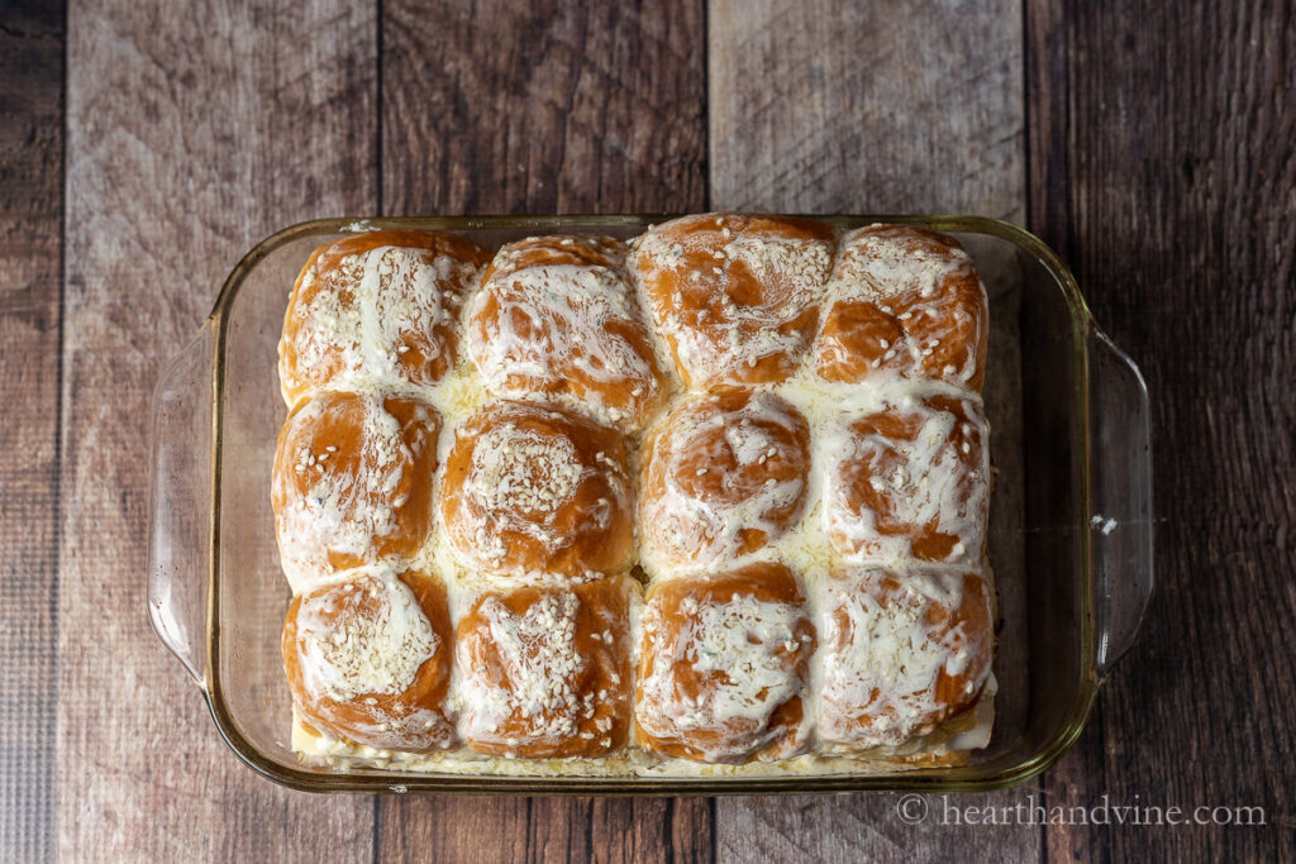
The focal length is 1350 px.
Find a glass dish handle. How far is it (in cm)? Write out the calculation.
Position in the image: (182, 506)
Edges: (199, 686), (209, 323)
Apparent size = √((209 − 199)² + (686 − 323)²) = 363 px
True size ≈ 14.0 cm
Distance = focal length × true size / apparent size = 1350 × 14.0 / 363 = 52.1 cm
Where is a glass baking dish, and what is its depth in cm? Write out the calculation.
Position in the image: (1034, 519)
Edges: (156, 519), (1151, 519)
Apparent size = 1151 − 156 = 995 px
True size ≈ 38.5 cm
Distance = focal length × true size / apparent size = 1350 × 38.5 / 995 = 52.2 cm
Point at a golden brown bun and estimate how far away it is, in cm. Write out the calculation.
Position in the image: (377, 309)
Edges: (279, 366), (486, 252)
Apparent size = √((486 − 279)² + (366 − 252)²) = 236 px
True size ≈ 8.6 cm
Distance = focal length × true size / apparent size = 1350 × 8.6 / 236 = 49.2 cm
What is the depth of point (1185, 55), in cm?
58.5
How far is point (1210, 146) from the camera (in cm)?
58.3
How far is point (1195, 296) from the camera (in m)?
0.579
